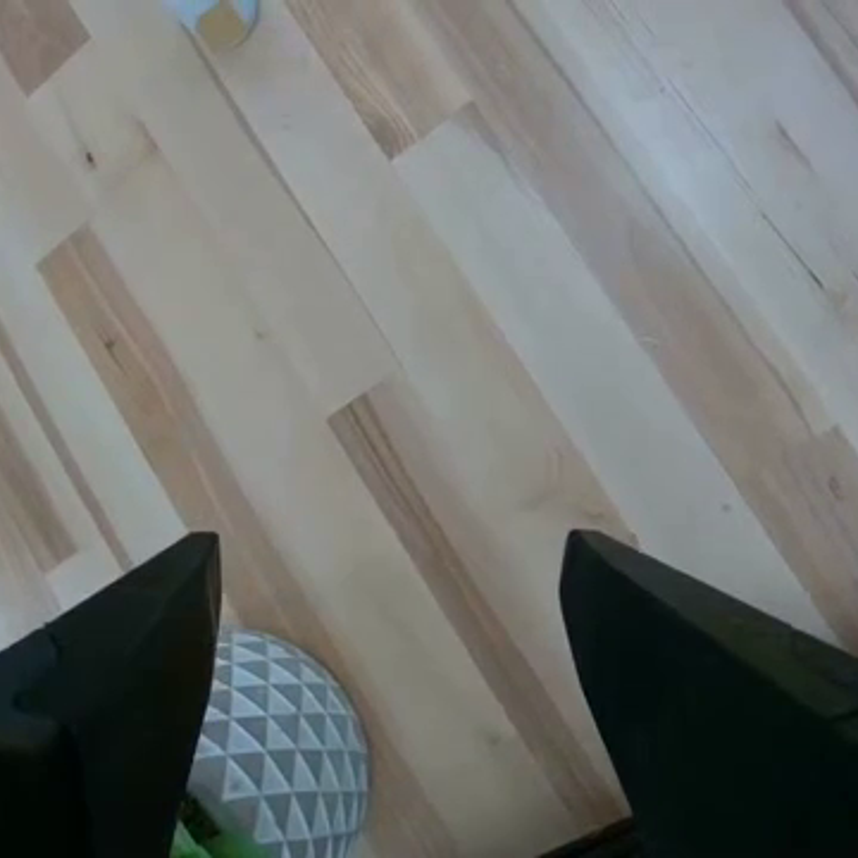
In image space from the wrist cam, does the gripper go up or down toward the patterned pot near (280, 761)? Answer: down
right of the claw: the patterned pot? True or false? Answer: False.
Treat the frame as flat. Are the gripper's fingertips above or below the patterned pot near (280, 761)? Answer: Above.
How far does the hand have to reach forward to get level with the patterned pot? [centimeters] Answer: 12.4
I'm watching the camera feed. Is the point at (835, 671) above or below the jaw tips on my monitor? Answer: Below.
